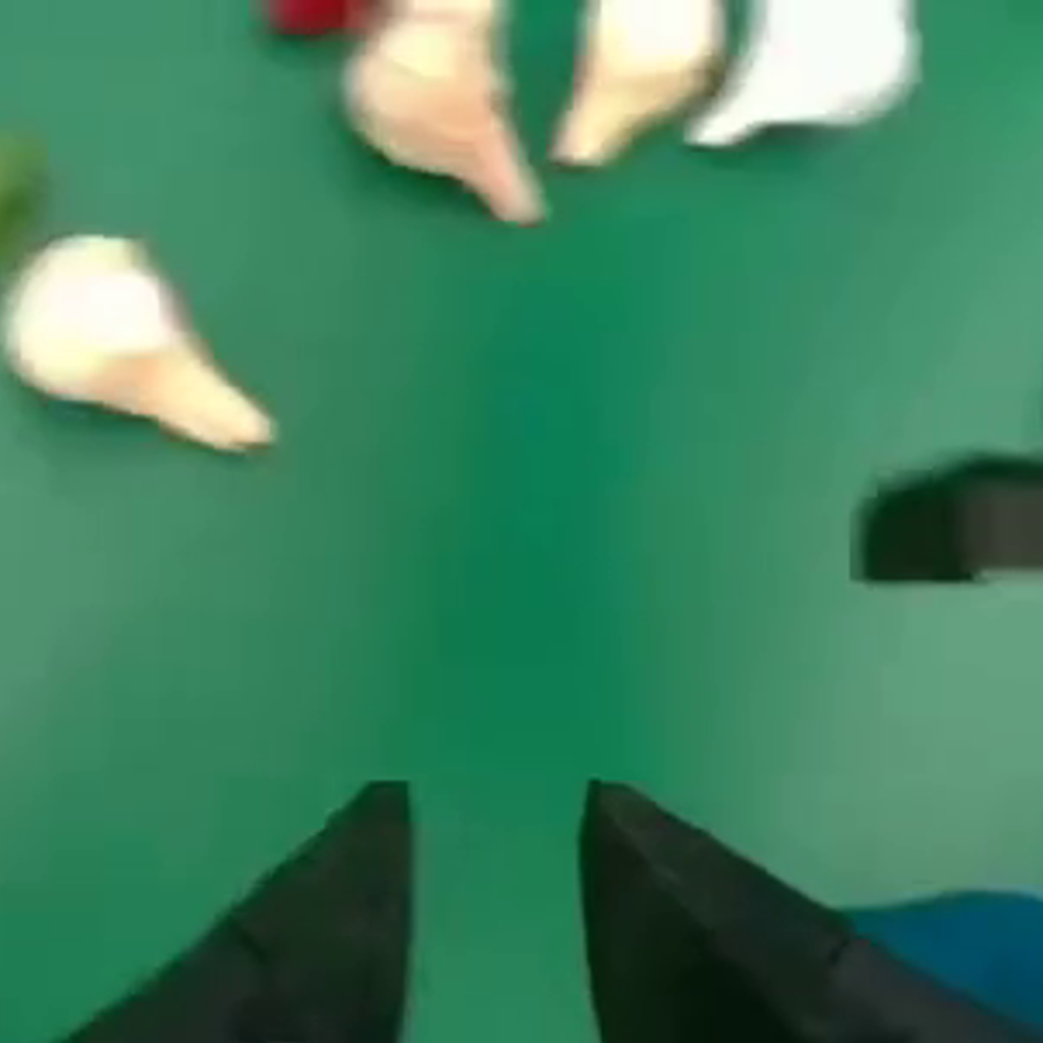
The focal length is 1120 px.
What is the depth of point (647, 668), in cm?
34.2
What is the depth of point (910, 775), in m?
0.367
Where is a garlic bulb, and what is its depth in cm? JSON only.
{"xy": [830, 53], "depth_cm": 36.5}
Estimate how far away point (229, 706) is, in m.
0.299
